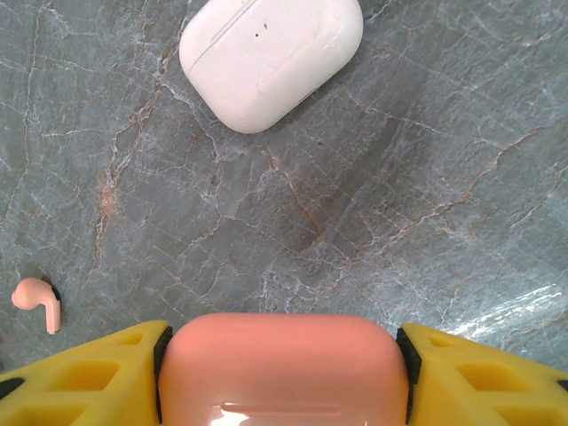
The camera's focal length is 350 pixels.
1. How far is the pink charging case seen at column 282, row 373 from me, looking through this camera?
~7.4cm
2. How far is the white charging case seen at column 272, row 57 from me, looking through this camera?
~10.7cm
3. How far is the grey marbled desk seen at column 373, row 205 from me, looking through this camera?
~13.0cm
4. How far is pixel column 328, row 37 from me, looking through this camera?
~10.4cm
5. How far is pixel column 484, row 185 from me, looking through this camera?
~11.8cm
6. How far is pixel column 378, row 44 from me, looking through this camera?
~11.8cm
